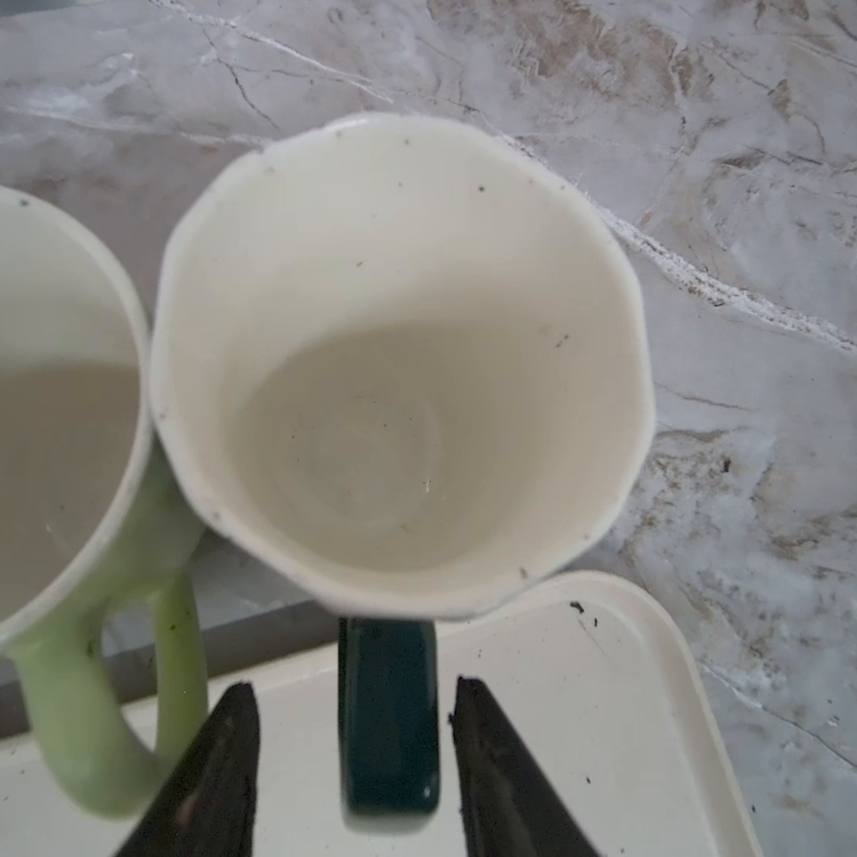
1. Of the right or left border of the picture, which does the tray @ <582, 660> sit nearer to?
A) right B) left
A) right
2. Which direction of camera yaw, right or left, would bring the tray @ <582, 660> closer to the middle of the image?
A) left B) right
B) right
